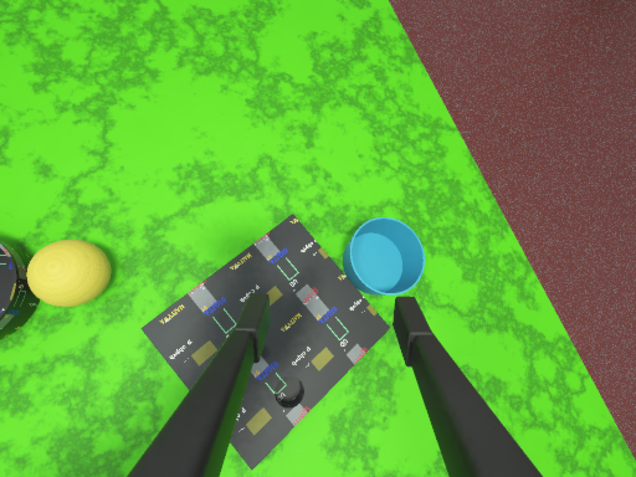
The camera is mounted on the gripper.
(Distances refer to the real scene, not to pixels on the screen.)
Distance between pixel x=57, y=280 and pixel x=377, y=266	339 millimeters
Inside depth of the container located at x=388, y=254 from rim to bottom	46 millimeters
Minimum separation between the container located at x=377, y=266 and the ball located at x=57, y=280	254 millimeters
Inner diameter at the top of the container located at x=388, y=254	90 millimeters
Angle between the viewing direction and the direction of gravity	19°
